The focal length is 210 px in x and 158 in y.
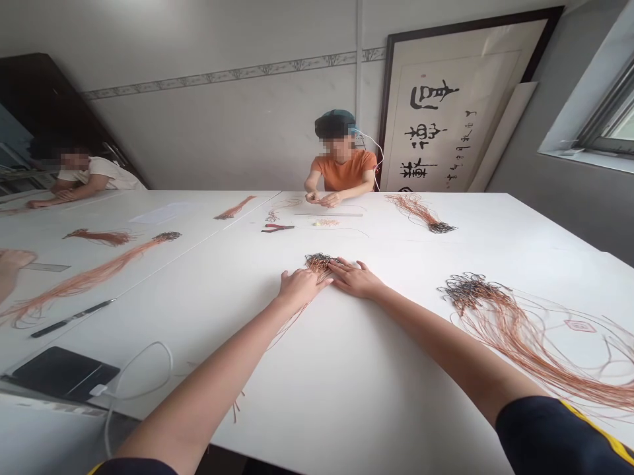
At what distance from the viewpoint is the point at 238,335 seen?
33.2 centimetres

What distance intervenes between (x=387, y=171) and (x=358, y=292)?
5.906ft

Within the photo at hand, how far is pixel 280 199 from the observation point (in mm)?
1147

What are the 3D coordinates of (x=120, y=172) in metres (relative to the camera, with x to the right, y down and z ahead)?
(-1.554, -0.680, 1.744)

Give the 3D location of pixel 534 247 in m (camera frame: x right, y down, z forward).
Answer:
(0.645, 0.039, 0.580)

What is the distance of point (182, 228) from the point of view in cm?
90.6

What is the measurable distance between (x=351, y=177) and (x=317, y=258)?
2.566ft

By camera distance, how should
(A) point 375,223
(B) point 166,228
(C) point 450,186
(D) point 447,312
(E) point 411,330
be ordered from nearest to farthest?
(E) point 411,330
(D) point 447,312
(A) point 375,223
(B) point 166,228
(C) point 450,186

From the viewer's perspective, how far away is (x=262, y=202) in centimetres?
112.6

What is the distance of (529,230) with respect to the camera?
65.8 centimetres

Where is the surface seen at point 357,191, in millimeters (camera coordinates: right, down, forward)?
(198, -291, 987)

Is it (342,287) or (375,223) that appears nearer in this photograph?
(342,287)

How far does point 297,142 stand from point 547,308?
82.79 inches

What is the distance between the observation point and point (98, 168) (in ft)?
5.294

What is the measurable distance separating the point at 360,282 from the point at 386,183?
5.922ft

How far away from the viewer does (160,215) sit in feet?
3.635

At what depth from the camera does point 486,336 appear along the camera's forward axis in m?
0.362

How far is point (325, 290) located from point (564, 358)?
1.412 feet

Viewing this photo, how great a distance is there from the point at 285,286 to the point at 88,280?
25.45 inches

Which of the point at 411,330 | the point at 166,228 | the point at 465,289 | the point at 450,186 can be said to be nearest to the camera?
the point at 411,330

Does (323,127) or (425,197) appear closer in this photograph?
(323,127)

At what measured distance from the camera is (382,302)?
0.418 meters
